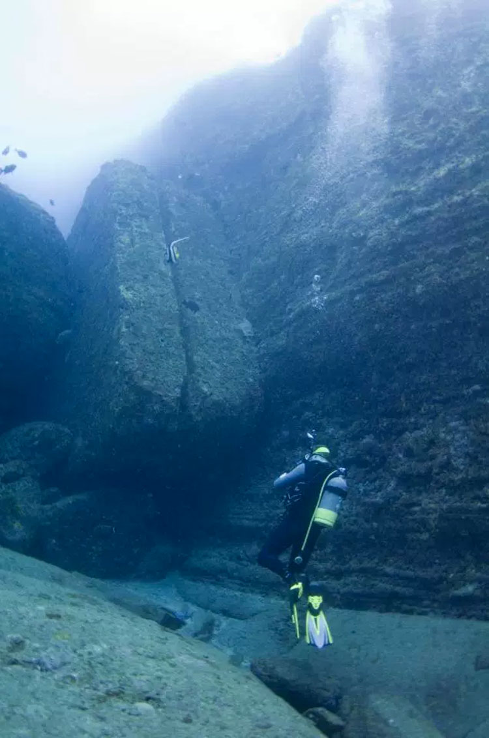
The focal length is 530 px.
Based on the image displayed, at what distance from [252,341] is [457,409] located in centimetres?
402

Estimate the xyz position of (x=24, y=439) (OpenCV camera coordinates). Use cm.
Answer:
(-368, 117, 882)

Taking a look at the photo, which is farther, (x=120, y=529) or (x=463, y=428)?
(x=120, y=529)

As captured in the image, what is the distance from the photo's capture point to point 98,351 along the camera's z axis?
28.1ft

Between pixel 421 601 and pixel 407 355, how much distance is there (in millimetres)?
2932

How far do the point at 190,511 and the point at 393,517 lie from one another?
153 inches

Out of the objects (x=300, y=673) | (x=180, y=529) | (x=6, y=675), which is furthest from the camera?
(x=180, y=529)

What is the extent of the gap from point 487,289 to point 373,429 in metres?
2.20

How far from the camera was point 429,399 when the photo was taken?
6434mm

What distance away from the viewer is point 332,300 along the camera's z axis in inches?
314

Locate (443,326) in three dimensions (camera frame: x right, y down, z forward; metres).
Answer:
(2.49, -0.53, 6.59)

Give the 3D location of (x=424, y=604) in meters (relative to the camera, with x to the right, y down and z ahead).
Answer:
(1.90, 2.47, 5.54)

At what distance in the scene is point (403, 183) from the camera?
7926mm

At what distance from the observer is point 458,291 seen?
6.54 m

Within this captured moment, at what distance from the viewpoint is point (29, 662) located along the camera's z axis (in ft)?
10.6

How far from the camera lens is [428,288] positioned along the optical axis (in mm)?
6781

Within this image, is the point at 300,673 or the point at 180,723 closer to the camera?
the point at 180,723

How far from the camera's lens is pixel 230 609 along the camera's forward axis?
6.97m

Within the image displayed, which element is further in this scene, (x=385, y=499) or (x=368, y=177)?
(x=368, y=177)

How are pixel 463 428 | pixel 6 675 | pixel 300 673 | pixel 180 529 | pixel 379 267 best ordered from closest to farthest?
pixel 6 675, pixel 300 673, pixel 463 428, pixel 379 267, pixel 180 529

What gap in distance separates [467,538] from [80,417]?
5993mm

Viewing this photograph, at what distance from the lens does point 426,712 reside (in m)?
4.30

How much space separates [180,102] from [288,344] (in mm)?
9873
